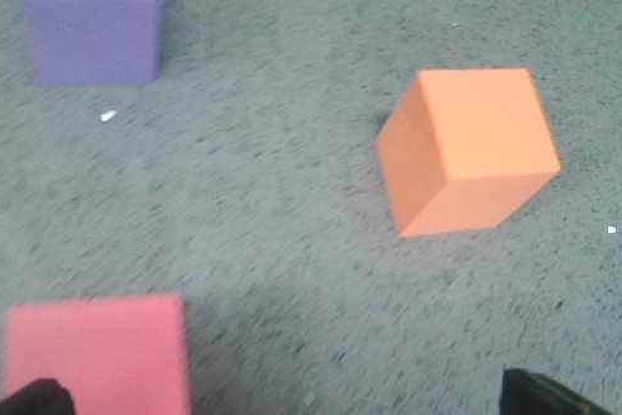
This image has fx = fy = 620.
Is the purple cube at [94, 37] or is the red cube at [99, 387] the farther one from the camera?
The purple cube
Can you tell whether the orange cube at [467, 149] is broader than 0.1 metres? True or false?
False
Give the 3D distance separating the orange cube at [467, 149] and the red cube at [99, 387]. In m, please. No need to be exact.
~0.19 metres
